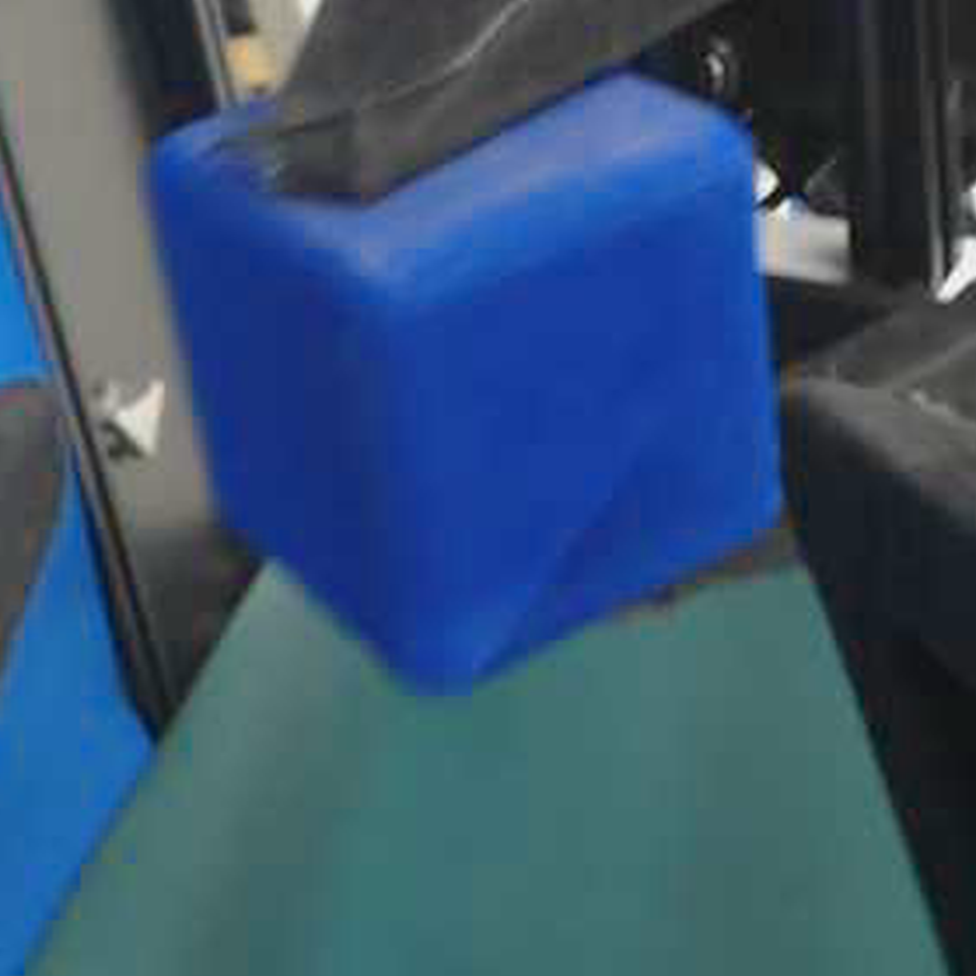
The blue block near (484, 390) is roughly 0.049 m across.
